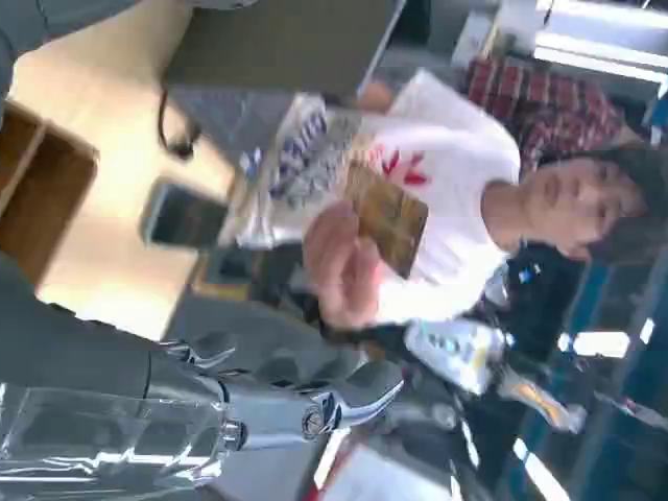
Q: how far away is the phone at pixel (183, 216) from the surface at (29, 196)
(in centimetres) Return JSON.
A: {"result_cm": 31.7}
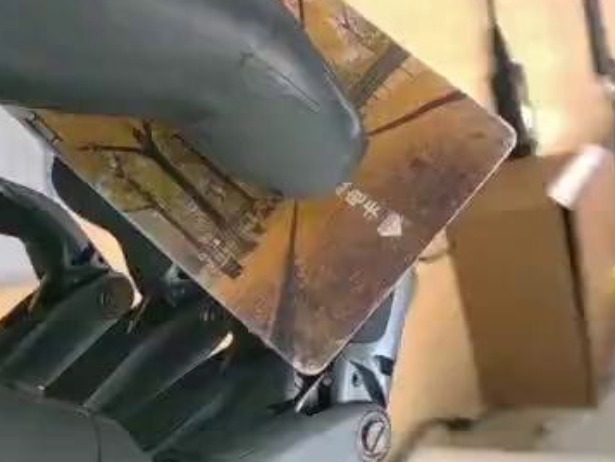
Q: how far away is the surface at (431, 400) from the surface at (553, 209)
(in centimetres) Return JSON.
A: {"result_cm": 20.7}
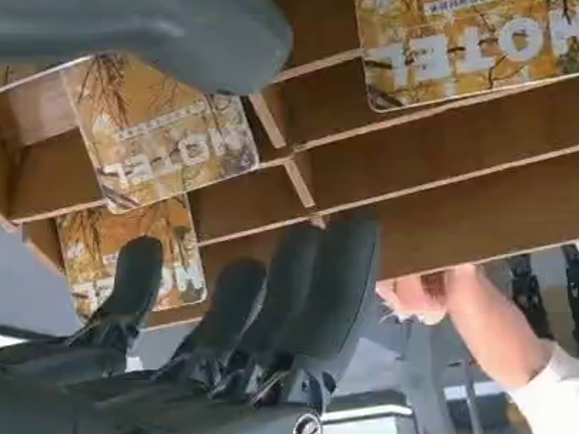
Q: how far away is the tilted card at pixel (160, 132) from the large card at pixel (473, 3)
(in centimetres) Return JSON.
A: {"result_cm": 9.3}
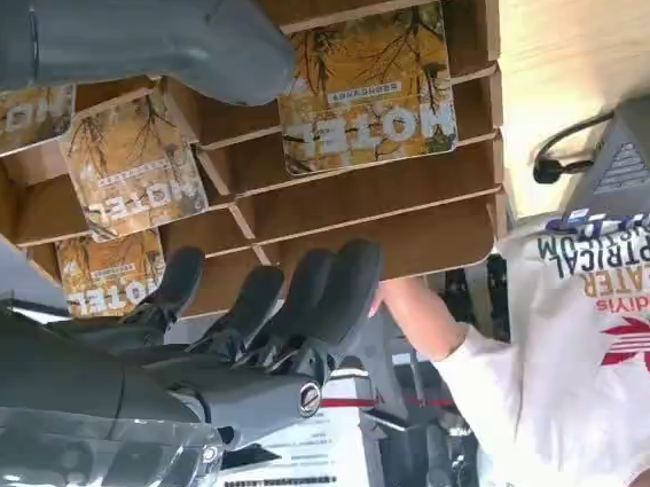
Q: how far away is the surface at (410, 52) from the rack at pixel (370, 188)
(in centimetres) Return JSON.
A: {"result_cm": 5.9}
